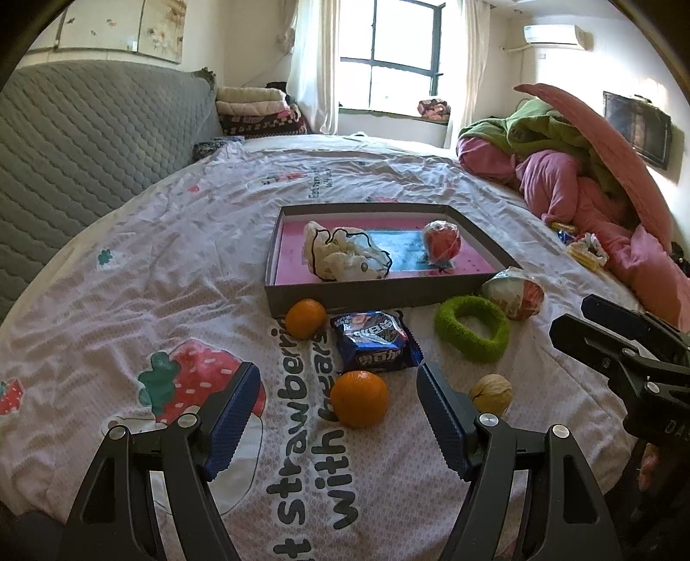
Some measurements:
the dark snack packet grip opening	0.060 m
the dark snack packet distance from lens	0.198 m
